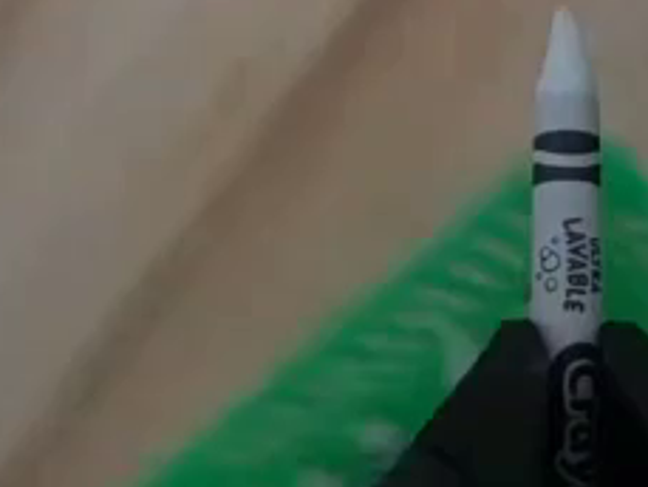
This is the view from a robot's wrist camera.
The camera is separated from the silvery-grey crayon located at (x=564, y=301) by 4 in.
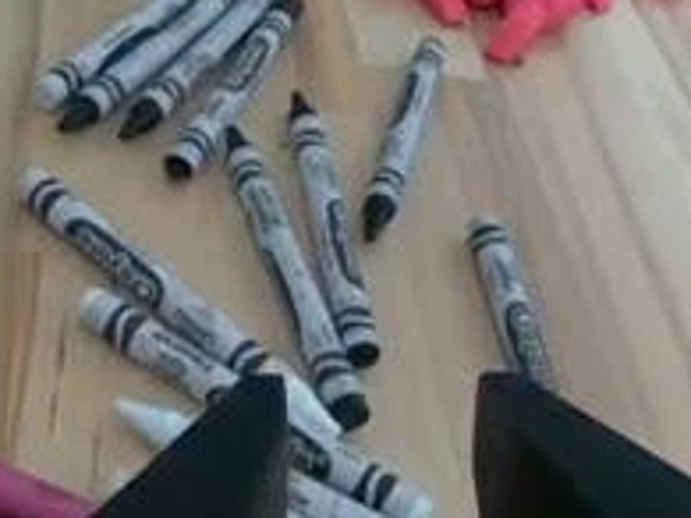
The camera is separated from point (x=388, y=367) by 10 in.
